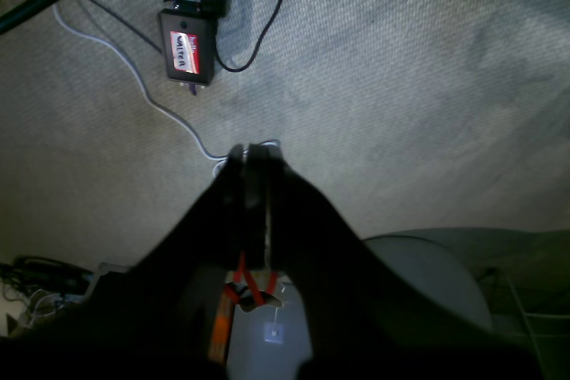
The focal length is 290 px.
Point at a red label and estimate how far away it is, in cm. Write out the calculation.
Position in the image: (187, 53)
Edge pixels: (172, 54), (198, 51)
Size in the image = √((198 − 172)² + (54 − 51)²) = 26 px
Physical size ≈ 5.4 cm
Depth = focal length × physical size ÷ size in the image = 290 × 5.4 ÷ 26 = 60.2 cm
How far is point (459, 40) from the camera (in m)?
0.58
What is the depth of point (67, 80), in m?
0.71
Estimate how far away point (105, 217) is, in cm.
111.5
